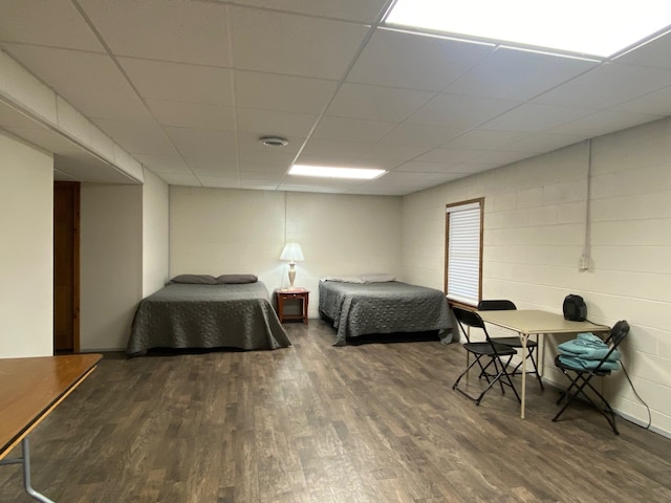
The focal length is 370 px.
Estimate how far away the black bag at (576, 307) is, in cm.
317.4
